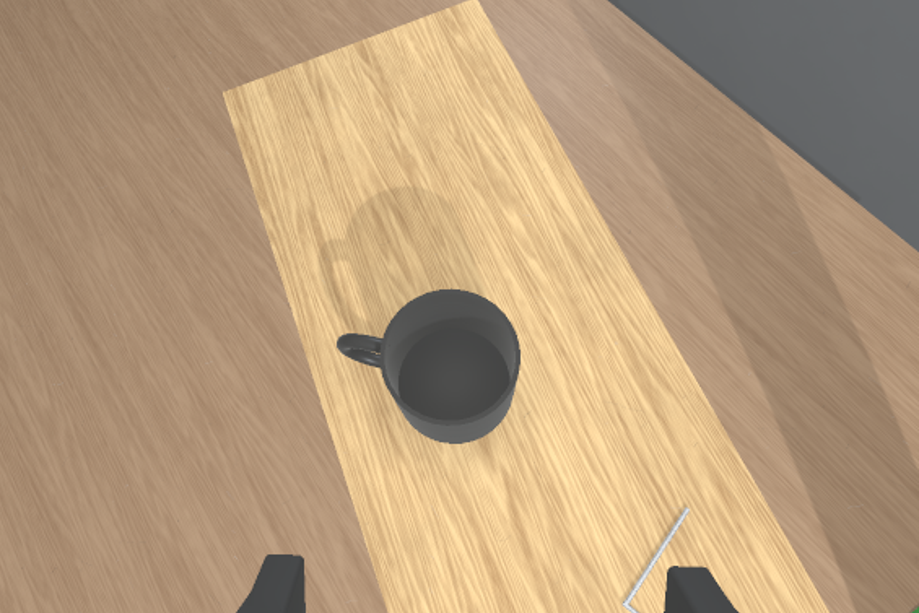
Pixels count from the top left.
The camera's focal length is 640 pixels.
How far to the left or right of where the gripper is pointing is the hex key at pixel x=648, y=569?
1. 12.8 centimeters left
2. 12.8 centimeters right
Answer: 2
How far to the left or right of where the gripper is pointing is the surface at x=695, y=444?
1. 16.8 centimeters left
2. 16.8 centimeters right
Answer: 2
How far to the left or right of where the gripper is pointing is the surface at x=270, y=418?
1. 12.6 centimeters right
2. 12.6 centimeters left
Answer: 2
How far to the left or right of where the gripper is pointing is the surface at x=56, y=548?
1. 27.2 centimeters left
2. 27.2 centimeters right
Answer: 1
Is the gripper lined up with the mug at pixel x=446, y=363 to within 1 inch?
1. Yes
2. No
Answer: 2
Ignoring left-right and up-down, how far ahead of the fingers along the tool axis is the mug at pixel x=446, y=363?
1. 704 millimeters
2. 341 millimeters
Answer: 2
